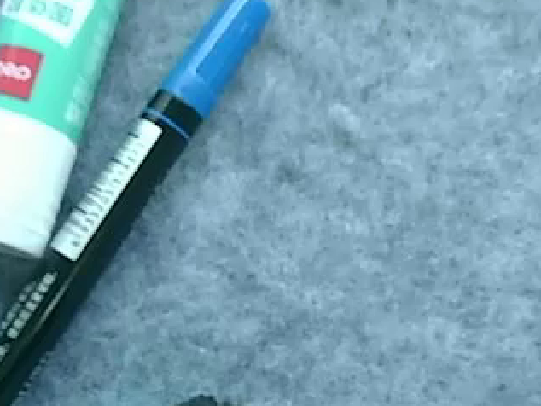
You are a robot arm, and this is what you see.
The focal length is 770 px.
Query: Say which is nearer to the lens: the spot at pixel (x=9, y=340) or the spot at pixel (x=389, y=31). Format: JSON
Result: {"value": "spot at pixel (x=9, y=340)"}
Query: How far from the camera would you say the spot at pixel (x=343, y=377) is (metres)? Format: JSON
Result: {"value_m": 0.136}
Query: How far does the camera sit from the spot at pixel (x=408, y=174) (metres)? Format: JSON
Result: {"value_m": 0.145}
Query: Need depth of the spot at pixel (x=82, y=91) from the camera. (in metres) Format: JSON
Result: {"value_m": 0.137}
